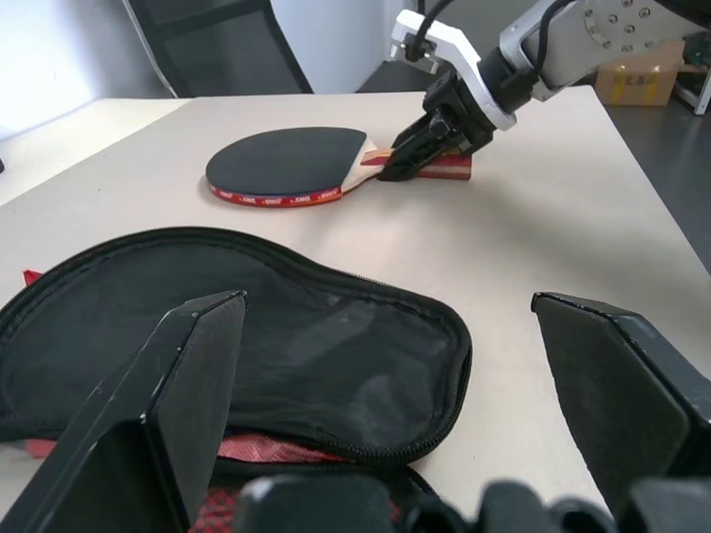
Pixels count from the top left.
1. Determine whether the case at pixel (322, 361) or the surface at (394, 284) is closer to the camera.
case at pixel (322, 361)
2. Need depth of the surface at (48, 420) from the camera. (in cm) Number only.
20.7
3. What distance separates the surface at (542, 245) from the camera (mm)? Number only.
302
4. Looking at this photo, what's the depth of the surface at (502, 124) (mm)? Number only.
349
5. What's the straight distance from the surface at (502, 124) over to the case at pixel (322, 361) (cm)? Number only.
24.3
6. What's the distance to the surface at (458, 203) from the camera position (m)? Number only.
0.359
